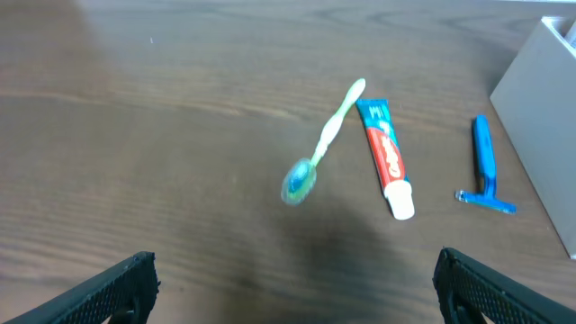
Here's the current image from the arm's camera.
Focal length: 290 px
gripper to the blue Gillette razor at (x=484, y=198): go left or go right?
right
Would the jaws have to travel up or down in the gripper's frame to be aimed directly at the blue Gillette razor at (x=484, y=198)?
down
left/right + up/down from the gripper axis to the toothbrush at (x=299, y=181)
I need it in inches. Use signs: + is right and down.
(0.3, 1.8)
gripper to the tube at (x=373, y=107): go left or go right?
right
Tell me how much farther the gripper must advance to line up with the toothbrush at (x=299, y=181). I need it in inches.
5.4
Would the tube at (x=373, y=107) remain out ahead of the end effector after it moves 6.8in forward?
Yes
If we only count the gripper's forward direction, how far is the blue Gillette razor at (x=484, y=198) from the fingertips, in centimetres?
12.9
